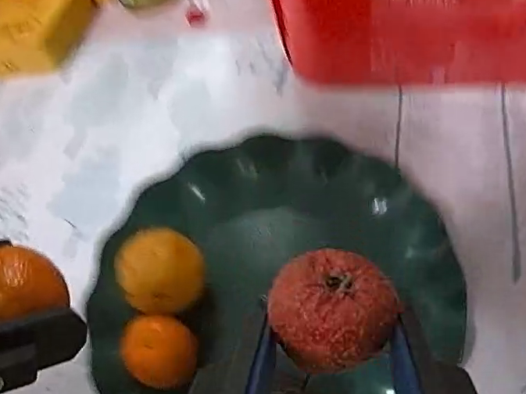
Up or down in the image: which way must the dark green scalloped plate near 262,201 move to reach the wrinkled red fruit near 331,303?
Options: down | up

down

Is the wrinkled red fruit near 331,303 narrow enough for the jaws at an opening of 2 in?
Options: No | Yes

Yes

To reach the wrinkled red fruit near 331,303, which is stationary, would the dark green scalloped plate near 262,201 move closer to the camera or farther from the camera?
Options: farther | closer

closer

